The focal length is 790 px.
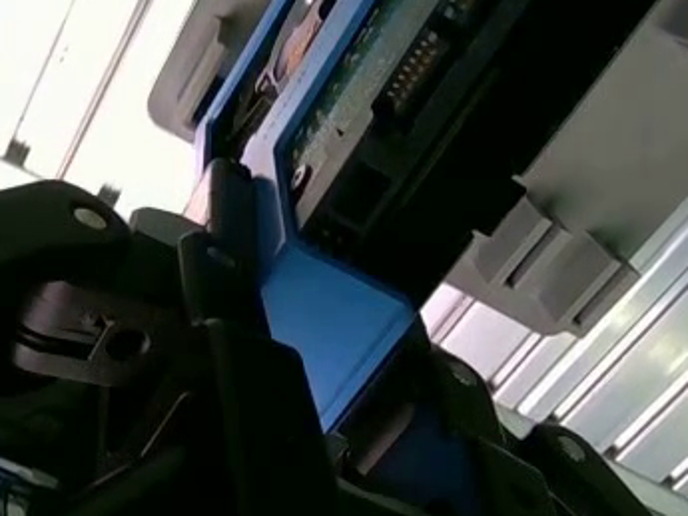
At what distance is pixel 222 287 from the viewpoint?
4.25 inches

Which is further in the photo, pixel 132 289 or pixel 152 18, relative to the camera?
pixel 152 18

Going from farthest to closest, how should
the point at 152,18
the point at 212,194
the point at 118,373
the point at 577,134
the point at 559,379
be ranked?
the point at 559,379, the point at 577,134, the point at 152,18, the point at 212,194, the point at 118,373

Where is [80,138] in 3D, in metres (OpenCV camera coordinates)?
(-0.105, -0.048, 0.308)

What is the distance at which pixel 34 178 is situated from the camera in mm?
309

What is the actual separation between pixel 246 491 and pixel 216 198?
0.076m

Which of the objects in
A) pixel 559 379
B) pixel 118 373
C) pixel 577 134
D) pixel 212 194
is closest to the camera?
pixel 118 373

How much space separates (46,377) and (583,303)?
10.47 inches

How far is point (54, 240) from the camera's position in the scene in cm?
9.8

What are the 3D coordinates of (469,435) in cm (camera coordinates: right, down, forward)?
(1.7, 2.4, 11.0)

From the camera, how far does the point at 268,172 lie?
151mm

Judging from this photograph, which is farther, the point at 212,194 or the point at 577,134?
the point at 577,134

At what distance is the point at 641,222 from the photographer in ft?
1.132

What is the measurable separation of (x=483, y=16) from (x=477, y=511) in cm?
6.7

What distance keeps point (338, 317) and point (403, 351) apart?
0.57 inches

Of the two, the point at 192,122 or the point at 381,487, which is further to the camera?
the point at 192,122

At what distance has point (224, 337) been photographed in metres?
0.092

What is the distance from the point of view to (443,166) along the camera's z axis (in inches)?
4.69

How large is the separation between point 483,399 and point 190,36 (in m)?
0.209

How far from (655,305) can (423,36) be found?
0.289 metres

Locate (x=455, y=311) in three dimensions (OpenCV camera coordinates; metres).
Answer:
(0.049, 0.025, 0.363)

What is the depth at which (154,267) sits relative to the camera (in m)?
0.113

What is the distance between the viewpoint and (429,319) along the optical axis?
0.363 meters
